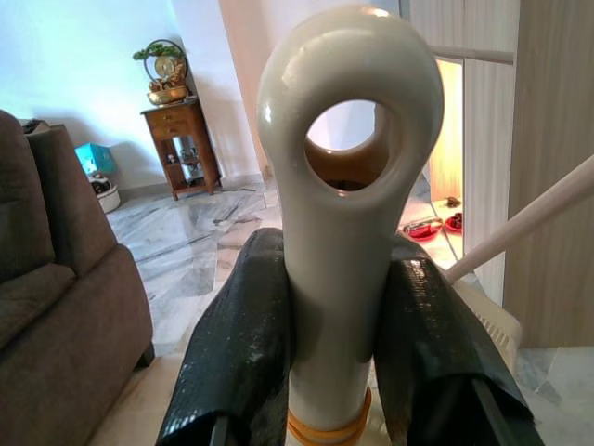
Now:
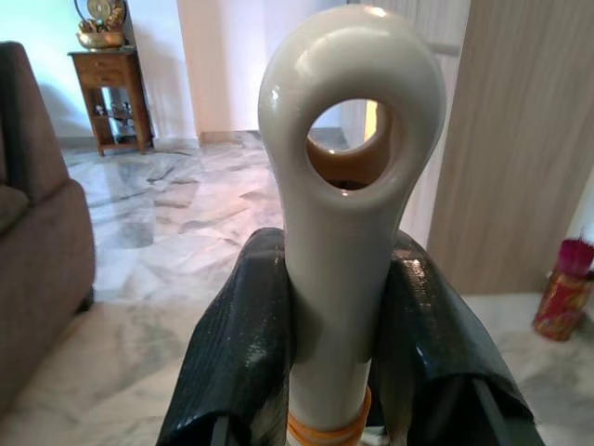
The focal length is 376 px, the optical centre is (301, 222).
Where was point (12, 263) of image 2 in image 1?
[59, 338]
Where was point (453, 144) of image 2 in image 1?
[519, 170]
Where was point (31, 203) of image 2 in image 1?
[76, 277]
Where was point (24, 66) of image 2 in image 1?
[67, 148]
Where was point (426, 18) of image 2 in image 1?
[474, 22]
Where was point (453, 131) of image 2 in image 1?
[517, 155]
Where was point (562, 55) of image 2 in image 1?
out of view
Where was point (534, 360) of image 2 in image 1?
out of view
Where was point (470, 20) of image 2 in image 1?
[521, 20]
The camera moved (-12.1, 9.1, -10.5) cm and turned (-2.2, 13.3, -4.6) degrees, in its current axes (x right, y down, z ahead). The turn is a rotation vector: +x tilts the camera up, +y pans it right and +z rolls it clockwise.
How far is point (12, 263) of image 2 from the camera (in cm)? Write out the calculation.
Match in image 1: (59, 338)
Lens distortion: small
With the camera's turn undone = (59, 338) rotated by (2.2, -13.3, 4.6) degrees = (-96, 318)
Disparity in x = -96 − 12 = -108 px
Pixels from centre = -96 − 301 = -397 px
Depth = (focal length × move right − pixels from centre × move ahead) / disparity = (376 × (-12.1) − (-397) × (-10.5)) / (-108) = (-4549.6 − 4168.5) / (-108) = -8718.1 / (-108) = 80.7 cm
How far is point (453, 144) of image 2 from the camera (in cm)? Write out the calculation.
Match in image 1: (519, 170)
Lens distortion: small
With the camera's turn undone = (519, 170) rotated by (2.2, -13.3, 4.6) degrees = (419, 174)
Disparity in x = 419 − 453 = -34 px
Pixels from centre = 419 − 301 = 118 px
Depth = (focal length × move right − pixels from centre × move ahead) / disparity = (376 × (-12.1) − 118 × (-10.5)) / (-34) = (-4549.6 − (-1239)) / (-34) = -3310.6 / (-34) = 97.4 cm
